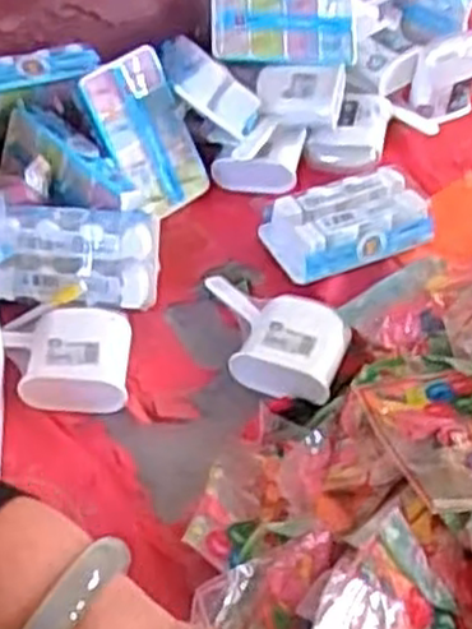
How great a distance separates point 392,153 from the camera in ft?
4.08

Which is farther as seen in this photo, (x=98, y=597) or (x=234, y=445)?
(x=234, y=445)

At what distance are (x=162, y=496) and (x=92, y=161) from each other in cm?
39.5

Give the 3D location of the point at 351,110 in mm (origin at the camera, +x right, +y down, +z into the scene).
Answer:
(150, -265, 1236)

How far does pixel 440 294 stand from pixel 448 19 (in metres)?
0.47

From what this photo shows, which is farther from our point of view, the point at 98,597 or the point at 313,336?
the point at 313,336

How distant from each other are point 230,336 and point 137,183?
0.746 ft

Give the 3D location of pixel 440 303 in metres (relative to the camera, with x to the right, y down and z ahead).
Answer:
(0.221, -0.012, 1.027)

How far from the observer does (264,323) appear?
99.8cm

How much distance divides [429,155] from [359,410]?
466 mm

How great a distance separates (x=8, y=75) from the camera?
107.7 cm

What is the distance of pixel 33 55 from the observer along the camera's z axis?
3.531 feet

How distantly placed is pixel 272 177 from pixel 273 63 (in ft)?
0.46

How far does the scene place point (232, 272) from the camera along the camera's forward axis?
1.09 m

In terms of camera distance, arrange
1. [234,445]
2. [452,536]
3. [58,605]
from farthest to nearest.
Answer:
1. [234,445]
2. [452,536]
3. [58,605]

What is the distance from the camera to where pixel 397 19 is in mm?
1303

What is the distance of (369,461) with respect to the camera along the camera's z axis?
0.87 meters

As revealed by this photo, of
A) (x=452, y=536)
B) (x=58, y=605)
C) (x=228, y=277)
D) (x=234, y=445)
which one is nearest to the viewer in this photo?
(x=58, y=605)

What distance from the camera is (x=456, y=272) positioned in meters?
1.07

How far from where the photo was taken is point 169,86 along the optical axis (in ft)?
3.57

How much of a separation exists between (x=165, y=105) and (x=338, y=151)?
0.23 metres

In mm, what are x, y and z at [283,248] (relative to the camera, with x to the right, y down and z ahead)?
(53, -74, 1059)

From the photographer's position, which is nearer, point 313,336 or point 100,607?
point 100,607
